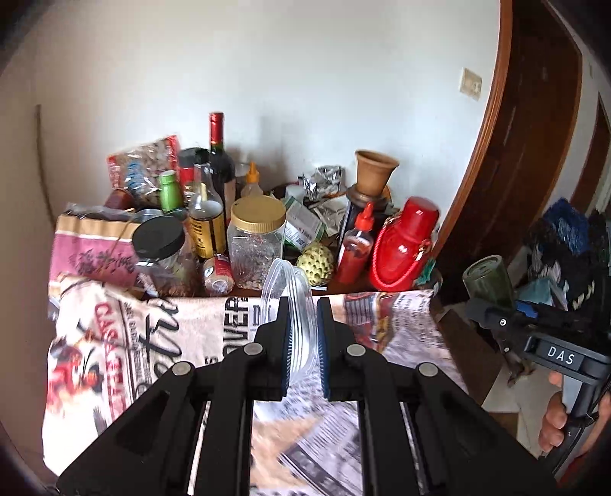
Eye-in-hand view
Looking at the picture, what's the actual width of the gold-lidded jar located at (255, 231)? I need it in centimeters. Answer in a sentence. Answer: The physical width of the gold-lidded jar located at (255, 231) comes out to 9.0cm.
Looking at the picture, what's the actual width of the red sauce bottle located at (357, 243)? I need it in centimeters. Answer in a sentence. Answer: The physical width of the red sauce bottle located at (357, 243) comes out to 5.5cm.
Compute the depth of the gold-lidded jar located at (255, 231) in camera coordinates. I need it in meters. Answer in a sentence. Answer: Along the camera's viewing axis, the gold-lidded jar located at (255, 231) is 0.345m out.
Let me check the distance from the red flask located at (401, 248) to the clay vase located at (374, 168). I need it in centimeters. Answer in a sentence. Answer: The vector from the red flask located at (401, 248) to the clay vase located at (374, 168) has a length of 14.9cm.
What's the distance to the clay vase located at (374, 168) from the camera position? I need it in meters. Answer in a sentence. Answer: The distance from the camera to the clay vase located at (374, 168) is 0.387m.
